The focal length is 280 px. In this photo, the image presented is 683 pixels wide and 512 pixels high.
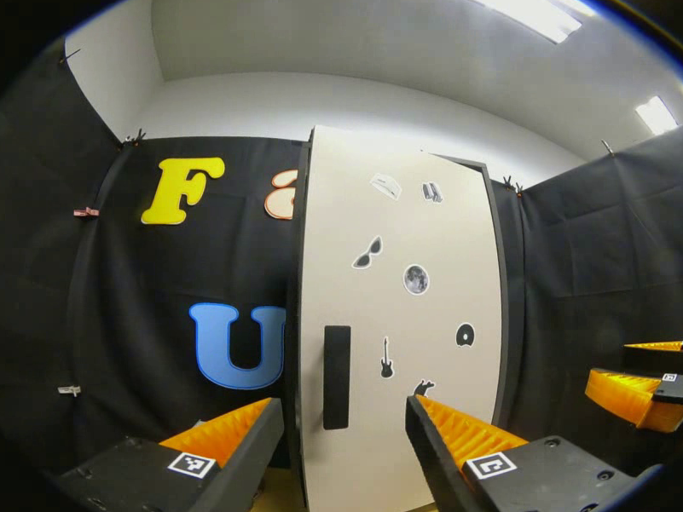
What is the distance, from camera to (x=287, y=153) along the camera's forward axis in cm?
105.4

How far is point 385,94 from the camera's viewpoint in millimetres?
1373

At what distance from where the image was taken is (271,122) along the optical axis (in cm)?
113.4

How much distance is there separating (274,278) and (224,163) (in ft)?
1.85

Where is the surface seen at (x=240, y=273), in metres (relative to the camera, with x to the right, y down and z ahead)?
(-0.339, 0.062, 0.873)

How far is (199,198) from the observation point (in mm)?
892

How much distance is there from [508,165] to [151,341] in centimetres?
203.6

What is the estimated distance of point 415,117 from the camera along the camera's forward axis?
4.366 feet

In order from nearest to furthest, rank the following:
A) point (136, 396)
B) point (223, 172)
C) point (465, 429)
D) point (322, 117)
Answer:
point (465, 429)
point (136, 396)
point (223, 172)
point (322, 117)

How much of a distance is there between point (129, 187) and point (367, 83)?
1473 mm

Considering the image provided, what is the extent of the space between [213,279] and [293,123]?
888 mm

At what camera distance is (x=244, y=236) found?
0.91m

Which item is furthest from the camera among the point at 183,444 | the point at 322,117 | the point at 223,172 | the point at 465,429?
the point at 322,117

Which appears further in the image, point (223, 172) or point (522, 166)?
point (522, 166)

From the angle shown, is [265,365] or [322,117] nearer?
[265,365]

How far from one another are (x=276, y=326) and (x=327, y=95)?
1.36 metres

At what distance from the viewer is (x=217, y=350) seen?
780 millimetres

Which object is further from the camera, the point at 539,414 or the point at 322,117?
the point at 322,117

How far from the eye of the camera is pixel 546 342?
2.898 feet

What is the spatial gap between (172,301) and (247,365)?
351mm

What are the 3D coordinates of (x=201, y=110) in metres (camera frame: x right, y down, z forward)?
(-0.734, -0.893, 1.115)

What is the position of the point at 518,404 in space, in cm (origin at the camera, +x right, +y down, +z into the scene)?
(79.9, 73.5, 85.4)

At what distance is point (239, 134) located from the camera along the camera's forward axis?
1.07 metres
